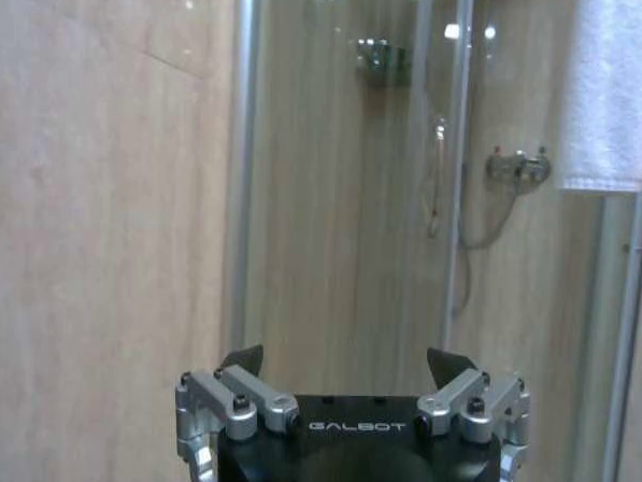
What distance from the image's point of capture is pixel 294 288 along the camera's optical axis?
2.265 ft

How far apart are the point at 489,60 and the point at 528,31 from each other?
13.2 centimetres

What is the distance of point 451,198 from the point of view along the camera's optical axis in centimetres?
58.0

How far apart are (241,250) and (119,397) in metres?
0.285

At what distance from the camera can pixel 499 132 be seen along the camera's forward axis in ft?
4.045

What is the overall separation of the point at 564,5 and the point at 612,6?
74.0 cm

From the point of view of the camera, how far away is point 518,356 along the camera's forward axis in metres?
1.225

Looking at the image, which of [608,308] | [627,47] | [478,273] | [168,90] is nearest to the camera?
[627,47]

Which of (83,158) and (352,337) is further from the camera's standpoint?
(352,337)

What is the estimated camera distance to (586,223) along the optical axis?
3.665 feet

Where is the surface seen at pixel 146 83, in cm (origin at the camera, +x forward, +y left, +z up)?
(54.8, 26.9, 18.3)

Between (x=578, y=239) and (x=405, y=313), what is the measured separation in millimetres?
885

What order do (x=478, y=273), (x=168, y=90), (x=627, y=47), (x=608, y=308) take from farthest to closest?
(x=478, y=273) > (x=608, y=308) > (x=168, y=90) > (x=627, y=47)

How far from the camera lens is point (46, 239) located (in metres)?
0.440

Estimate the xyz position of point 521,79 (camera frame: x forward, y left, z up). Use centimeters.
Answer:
(119.5, -69.3, 42.1)

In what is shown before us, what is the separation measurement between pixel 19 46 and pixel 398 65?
513 mm

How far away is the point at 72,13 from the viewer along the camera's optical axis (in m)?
0.450

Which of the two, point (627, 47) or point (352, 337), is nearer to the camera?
point (627, 47)

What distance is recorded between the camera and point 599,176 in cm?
47.3

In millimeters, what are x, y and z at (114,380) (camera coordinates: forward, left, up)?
(534, 310, -157)

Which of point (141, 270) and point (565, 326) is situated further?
point (565, 326)

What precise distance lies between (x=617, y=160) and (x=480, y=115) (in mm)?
859

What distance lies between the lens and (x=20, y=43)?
40.6cm
